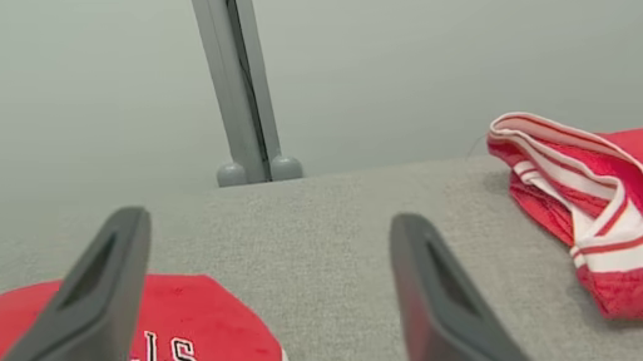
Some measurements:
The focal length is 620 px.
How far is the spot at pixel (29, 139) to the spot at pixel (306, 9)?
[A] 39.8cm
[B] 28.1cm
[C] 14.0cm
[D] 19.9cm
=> A
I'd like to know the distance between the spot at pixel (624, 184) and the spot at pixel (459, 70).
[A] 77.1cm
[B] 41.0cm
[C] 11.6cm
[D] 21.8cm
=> B
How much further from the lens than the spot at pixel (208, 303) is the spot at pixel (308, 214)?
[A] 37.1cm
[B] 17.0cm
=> B
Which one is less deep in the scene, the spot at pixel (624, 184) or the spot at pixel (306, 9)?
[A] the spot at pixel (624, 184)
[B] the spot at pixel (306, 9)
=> A
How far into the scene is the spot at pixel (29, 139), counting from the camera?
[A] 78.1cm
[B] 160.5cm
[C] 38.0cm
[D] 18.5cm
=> A
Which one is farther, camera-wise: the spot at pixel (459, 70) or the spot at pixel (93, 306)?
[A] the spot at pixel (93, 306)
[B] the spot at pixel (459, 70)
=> B
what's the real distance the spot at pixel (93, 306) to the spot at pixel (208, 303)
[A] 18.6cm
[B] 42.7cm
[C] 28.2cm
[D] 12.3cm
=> A
